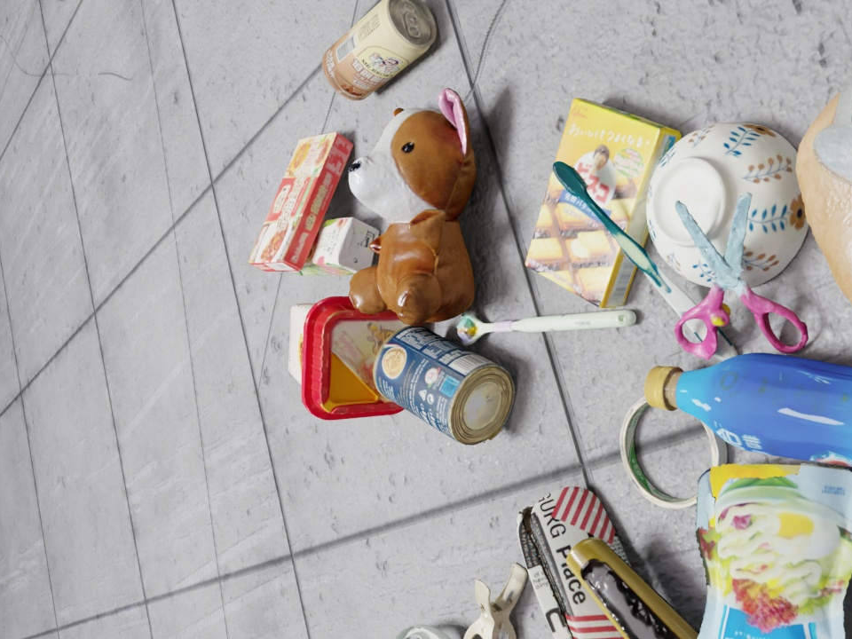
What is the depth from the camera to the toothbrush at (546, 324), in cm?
67.6
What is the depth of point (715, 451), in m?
0.59
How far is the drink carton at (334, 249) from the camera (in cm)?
86.3
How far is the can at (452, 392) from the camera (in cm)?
72.1
